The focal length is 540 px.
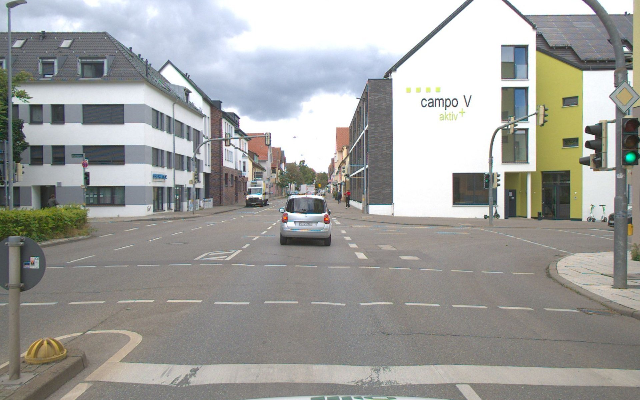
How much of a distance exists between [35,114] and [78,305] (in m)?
35.5

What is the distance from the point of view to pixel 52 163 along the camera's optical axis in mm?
37995

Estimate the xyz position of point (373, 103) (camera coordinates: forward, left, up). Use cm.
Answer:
(3941, -356, 651)

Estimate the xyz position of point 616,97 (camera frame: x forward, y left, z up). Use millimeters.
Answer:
(9726, -5258, 1715)

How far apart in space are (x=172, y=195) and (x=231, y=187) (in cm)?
2109

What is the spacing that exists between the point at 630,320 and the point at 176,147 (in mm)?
42575

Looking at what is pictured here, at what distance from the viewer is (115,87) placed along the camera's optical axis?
38.1 metres

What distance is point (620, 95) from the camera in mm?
9740

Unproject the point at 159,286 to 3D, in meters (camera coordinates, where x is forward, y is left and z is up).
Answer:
(9.26, 2.86, -1.48)

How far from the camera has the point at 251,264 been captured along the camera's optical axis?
12.4 metres

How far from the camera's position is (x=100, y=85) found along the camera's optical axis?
125ft

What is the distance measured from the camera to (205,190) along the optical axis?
6072cm

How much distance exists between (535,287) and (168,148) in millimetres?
37979

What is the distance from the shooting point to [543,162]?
41327mm

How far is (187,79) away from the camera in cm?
5893

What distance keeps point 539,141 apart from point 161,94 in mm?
29530

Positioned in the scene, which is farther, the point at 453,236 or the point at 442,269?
the point at 453,236

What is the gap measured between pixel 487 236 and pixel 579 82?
23190 millimetres

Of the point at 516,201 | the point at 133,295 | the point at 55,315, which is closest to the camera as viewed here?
the point at 55,315

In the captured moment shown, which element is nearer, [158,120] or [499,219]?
[499,219]

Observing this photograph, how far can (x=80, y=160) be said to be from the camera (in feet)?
125

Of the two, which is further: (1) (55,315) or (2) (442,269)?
(2) (442,269)

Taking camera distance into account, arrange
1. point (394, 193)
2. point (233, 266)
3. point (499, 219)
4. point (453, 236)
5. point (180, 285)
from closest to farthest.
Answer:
point (180, 285), point (233, 266), point (453, 236), point (499, 219), point (394, 193)
